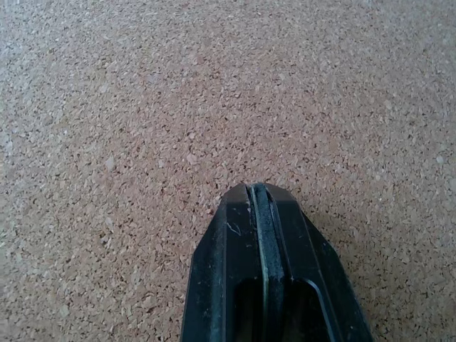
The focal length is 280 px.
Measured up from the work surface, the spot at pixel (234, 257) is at 3.9 centimetres.
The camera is 10.4 centimetres above the work surface.
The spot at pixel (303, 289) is 4.1 centimetres above the work surface.
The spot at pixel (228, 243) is 3.7 centimetres above the work surface.
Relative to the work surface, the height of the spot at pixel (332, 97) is 0.0 centimetres.
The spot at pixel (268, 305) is 3.7 centimetres above the work surface.
